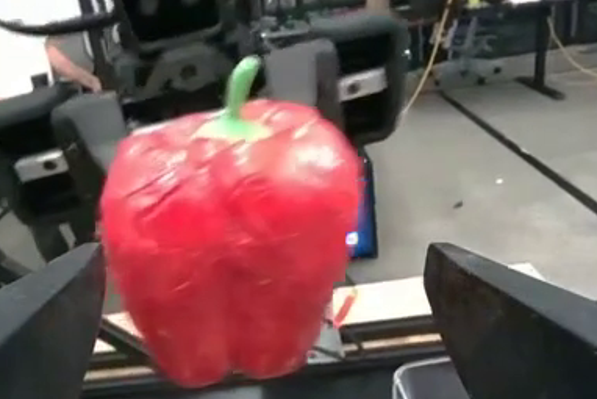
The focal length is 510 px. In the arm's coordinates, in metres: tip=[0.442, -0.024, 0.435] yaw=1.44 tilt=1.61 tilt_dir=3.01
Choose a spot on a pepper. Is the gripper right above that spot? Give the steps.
Pepper: at (232, 244)
Going straight down, the gripper lands at: (279, 273)
Offset right in the picture ≈ -0.009 m
Offset up in the picture ≈ 0.002 m
Picture right, in the arm's axes = (cos(yaw), sin(yaw)) = (cos(1.44), sin(1.44)) = (0.130, 0.991)
Picture up, in the arm's axes = (-sin(yaw), cos(yaw)) = (-0.991, 0.130)
Move = offset right × picture right + offset up × picture up = -0.009 × (0.130, 0.991) + 0.002 × (-0.991, 0.130) = (-0.003, -0.009) m
New position = tip + move = (0.442, -0.024) + (-0.003, -0.009) = (0.439, -0.033) m
Distance to move = √((-0.003)² + (-0.009)²) = 0.009 m
Lined up (within 0.02 m)? 0.009 < 0.02, so yes
